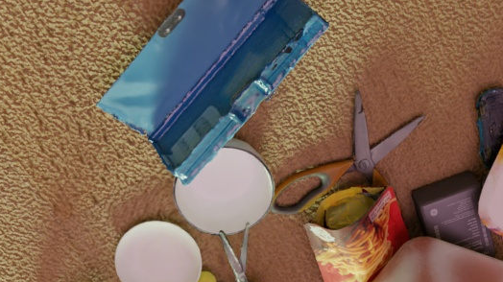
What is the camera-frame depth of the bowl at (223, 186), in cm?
102.7
